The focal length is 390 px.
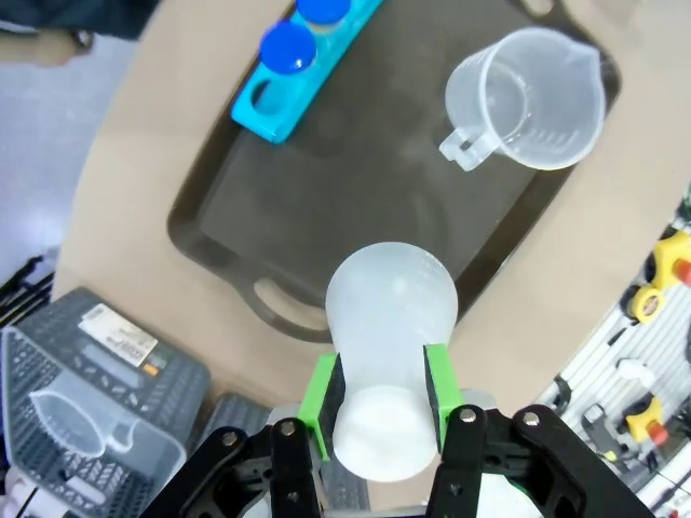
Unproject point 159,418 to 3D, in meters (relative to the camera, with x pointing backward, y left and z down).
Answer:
(-0.317, 0.175, 0.142)

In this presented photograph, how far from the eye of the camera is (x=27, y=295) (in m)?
1.05

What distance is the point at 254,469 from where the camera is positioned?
0.10 metres

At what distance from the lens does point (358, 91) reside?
12.57 inches

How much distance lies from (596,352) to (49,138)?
184.6 centimetres

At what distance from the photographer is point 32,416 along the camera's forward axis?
39.3 centimetres

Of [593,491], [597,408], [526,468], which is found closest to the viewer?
[593,491]

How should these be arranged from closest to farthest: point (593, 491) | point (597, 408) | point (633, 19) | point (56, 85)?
point (593, 491) → point (633, 19) → point (597, 408) → point (56, 85)

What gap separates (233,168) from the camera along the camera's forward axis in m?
0.34

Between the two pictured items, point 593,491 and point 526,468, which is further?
point 526,468

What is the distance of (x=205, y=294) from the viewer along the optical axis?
0.40m

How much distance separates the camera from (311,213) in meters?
0.36

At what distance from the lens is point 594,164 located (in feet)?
1.12

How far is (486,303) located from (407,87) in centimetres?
23.3

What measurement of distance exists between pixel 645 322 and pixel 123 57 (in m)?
1.63

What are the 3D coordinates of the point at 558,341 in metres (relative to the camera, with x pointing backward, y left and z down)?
(-0.417, -0.253, 0.091)

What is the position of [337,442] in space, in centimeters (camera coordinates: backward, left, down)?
(-12.3, 0.3, 6.0)

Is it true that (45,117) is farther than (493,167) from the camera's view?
Yes

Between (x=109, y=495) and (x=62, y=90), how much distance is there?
142.5 cm

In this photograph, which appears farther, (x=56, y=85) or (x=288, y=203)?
(x=56, y=85)

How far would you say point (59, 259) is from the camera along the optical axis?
38.3cm

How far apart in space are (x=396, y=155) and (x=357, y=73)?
81 millimetres

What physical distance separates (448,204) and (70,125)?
148.2cm
